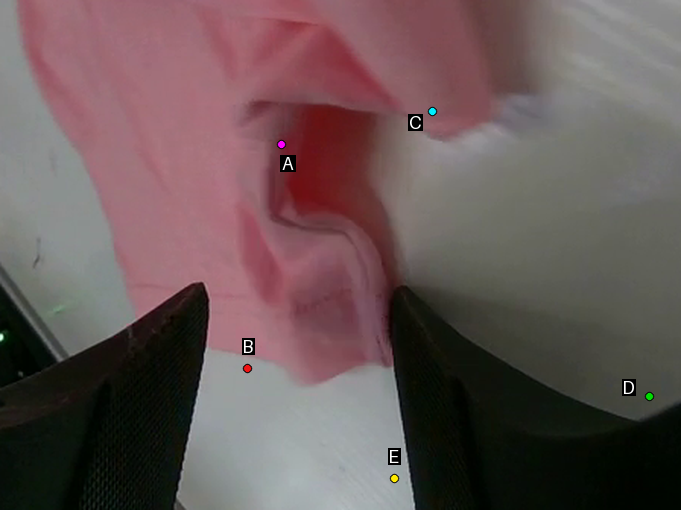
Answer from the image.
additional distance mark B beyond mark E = 39 millimeters
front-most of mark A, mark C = mark C
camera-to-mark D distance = 114 millimeters
